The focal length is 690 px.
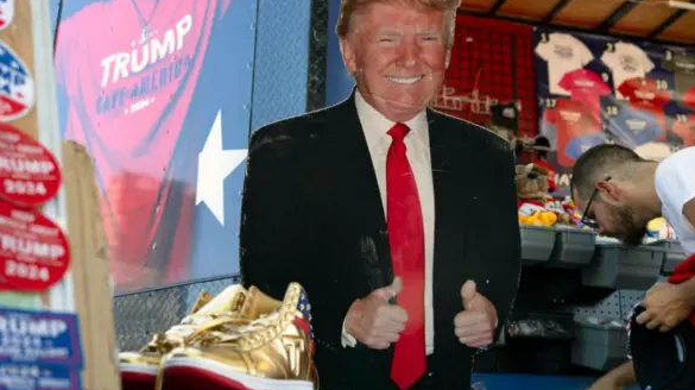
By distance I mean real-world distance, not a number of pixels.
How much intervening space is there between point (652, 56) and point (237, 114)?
3.91m

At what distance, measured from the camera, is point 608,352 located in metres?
2.23

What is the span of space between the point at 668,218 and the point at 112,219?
169 centimetres

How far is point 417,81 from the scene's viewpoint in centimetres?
165

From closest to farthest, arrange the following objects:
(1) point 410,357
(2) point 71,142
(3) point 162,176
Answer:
(2) point 71,142 < (1) point 410,357 < (3) point 162,176

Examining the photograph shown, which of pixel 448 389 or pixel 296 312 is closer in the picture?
pixel 296 312

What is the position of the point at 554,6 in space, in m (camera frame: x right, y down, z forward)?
(1.43, -1.30, 4.78)

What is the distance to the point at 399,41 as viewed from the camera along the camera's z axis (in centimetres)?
163

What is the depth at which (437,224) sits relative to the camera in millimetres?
1576

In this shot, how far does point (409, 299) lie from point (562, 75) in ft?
11.6

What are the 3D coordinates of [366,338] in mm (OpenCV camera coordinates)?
(41, 309, 1503)

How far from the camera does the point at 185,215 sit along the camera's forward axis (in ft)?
6.80

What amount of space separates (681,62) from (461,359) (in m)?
4.19

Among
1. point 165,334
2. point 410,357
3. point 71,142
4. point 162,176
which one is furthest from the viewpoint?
point 162,176

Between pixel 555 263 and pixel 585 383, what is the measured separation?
0.43 metres

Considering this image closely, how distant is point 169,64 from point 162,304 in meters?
0.79

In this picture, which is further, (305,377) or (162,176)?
(162,176)

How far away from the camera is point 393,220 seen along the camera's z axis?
61.4 inches

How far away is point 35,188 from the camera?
2.21 ft

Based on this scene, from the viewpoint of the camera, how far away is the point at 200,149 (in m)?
2.10

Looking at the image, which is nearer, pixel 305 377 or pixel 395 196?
pixel 305 377

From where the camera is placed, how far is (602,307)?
237cm

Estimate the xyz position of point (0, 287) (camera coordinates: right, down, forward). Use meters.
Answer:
(-0.31, 0.08, 0.63)
